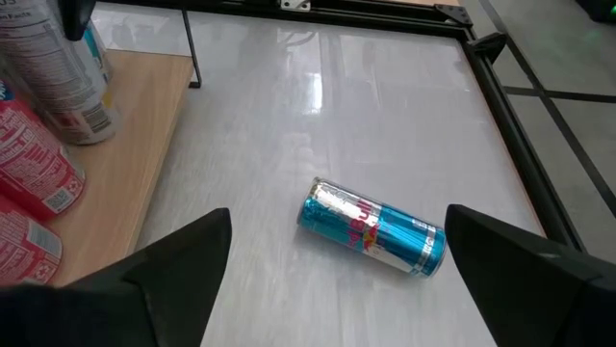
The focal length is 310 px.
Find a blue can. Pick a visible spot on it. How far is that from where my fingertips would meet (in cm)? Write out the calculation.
Where the fingertips would meet: at (337, 225), depth ≈ 10.9 cm
Blue can: at (373, 229), depth ≈ 28.8 cm
Ahead = object depth - fingertip depth = 28.8 - 10.9 = 17.9 cm
Right of the fingertips ≈ 5.1 cm
Down from the fingertips ≈ 3.4 cm
Distance = √(ahead² + right² + down²) = √(17.9² + 5.1² + 3.4²) = 18.9 cm
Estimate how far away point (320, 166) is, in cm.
38.1
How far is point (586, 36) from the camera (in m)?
2.450
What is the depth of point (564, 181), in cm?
157.6
